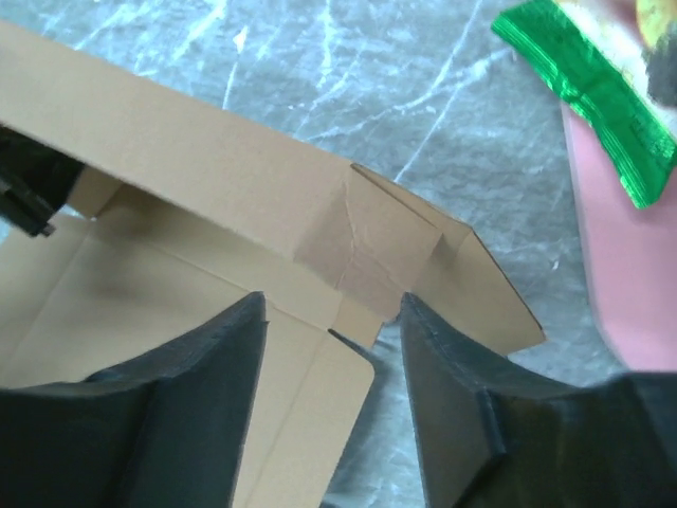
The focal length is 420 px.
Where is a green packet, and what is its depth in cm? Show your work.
Position in the image: (640, 147)
Endpoints: (574, 110), (620, 73)
Size in pixels = √((620 − 574)² + (110 − 73)²) = 59 px
True size ≈ 4.0 cm
Depth = focal length × true size ÷ size in pixels = 420 × 4.0 ÷ 59 = 28.5 cm
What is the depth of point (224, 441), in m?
0.10
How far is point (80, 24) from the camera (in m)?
0.45
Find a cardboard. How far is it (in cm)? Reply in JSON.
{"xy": [213, 209], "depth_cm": 20.8}
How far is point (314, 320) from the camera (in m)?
0.38
